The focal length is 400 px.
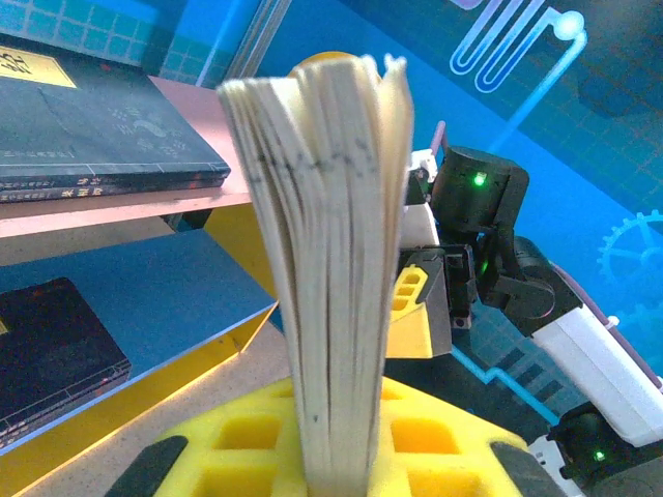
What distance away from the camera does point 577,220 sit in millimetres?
667

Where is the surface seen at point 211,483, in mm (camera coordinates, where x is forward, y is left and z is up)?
(57, 17, -34)

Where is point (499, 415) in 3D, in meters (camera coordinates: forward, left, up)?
(0.793, -0.334, -0.333)

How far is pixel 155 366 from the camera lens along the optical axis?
47.9 cm

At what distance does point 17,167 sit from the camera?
19.3cm

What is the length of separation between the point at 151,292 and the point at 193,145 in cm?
32.0

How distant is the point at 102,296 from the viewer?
0.507 m

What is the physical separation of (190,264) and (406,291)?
0.490m

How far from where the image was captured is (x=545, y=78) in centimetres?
64.2

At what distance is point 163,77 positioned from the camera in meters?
0.719

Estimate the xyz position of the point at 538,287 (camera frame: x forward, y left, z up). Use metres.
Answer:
(0.327, -0.169, -0.032)

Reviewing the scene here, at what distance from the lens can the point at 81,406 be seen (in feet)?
1.295

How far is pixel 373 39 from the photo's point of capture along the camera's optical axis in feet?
2.419

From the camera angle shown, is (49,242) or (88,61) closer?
(88,61)

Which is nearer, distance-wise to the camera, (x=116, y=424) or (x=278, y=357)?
(x=116, y=424)

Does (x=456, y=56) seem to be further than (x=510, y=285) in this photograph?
Yes

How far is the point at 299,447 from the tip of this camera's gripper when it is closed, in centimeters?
3.5

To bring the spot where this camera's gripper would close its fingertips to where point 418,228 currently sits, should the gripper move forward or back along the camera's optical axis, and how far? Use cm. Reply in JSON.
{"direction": "forward", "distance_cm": 19.6}

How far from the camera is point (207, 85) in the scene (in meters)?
0.817

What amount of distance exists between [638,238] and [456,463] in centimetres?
75.2

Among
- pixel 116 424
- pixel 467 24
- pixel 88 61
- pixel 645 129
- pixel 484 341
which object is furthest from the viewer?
pixel 484 341

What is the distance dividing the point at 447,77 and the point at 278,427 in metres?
0.745

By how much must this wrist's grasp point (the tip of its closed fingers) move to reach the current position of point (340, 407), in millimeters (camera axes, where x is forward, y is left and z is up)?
(-42, 0, 14)

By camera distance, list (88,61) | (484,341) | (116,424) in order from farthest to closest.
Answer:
(484,341)
(116,424)
(88,61)

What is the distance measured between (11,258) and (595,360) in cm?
80.3

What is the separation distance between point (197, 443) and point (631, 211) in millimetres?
764

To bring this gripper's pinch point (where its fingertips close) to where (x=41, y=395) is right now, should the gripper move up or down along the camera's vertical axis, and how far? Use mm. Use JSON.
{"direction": "down", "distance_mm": 98}
